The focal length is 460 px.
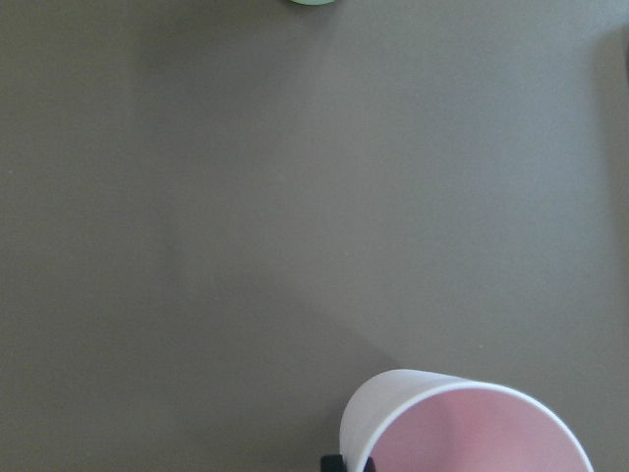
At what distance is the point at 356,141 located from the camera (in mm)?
239

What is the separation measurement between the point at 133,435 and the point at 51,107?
5.90 inches

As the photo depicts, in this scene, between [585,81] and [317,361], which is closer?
[317,361]

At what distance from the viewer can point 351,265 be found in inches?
9.15

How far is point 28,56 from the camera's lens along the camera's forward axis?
204 millimetres

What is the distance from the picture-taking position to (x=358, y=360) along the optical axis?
229 mm

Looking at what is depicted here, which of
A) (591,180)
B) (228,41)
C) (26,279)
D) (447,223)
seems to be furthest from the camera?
(591,180)

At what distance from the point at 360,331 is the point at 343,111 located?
0.114m

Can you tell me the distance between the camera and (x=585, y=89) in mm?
281

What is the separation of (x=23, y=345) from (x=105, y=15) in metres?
0.154

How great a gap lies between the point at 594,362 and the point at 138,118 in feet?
0.920

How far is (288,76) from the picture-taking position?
0.234 meters

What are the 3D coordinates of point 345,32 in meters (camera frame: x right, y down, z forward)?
(0.016, -0.110, 0.244)

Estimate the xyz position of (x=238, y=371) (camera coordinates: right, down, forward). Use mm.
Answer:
(-36, 62, 214)

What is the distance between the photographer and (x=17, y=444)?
189mm

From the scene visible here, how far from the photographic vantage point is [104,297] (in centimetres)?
20.2

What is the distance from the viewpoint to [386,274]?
0.237 metres

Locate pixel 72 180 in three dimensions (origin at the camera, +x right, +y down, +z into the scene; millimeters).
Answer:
(-108, -26, 203)

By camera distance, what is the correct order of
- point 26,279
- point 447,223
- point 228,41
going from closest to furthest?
point 26,279 < point 228,41 < point 447,223

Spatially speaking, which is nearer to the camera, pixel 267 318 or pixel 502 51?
pixel 267 318

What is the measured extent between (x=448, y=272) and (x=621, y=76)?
0.178 m

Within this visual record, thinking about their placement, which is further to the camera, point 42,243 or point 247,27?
point 247,27

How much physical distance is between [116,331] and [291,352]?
0.262ft
